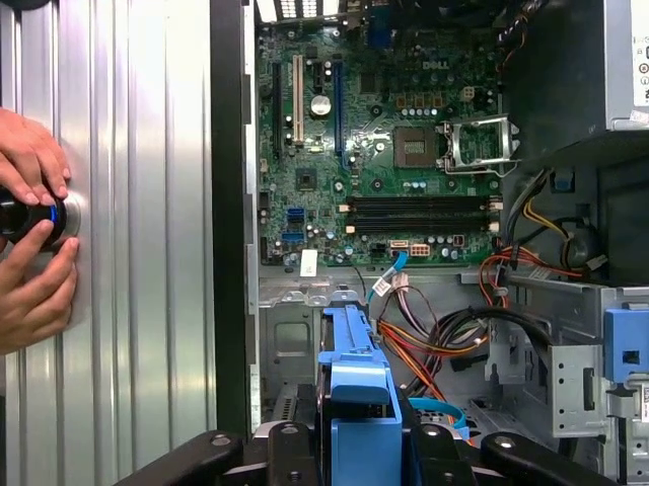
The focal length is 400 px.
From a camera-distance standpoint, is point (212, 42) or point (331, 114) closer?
point (212, 42)

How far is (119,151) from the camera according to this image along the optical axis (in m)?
0.419

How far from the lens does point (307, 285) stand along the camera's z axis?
1.164 feet

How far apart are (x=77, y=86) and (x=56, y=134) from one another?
2.16 inches

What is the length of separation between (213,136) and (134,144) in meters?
0.220

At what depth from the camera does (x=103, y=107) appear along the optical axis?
418mm

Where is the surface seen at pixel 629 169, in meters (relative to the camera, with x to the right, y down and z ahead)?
(0.285, -0.074, 0.371)

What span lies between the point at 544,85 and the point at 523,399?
281mm

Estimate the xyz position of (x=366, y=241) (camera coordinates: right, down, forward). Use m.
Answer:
(0.042, -0.007, 0.401)

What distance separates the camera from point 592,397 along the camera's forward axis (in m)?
0.262

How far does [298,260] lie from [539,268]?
0.748 feet

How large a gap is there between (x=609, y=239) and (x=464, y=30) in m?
0.256

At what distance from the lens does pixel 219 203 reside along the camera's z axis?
0.247 meters

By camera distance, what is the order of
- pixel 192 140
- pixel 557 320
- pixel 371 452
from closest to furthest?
1. pixel 371 452
2. pixel 557 320
3. pixel 192 140

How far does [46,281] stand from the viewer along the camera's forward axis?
0.383 m

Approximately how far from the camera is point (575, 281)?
0.390 m

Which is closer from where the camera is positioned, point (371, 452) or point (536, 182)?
point (371, 452)

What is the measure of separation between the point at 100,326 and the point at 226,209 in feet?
0.877

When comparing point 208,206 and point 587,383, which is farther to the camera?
point 208,206

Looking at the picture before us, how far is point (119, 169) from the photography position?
1.374 feet

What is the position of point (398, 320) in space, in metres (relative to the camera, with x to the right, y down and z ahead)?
(0.075, 0.074, 0.410)

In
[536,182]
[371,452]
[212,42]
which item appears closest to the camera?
[371,452]

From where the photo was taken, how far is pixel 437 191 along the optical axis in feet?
1.329
